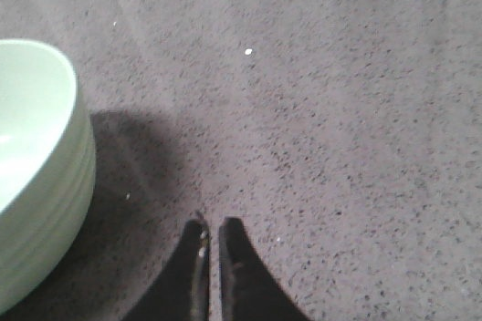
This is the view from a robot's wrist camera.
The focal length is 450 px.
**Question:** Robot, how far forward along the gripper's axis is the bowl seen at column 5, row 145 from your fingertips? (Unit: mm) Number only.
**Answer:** 206

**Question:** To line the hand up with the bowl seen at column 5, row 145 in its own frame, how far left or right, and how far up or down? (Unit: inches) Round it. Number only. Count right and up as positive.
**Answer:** [-6, -2]

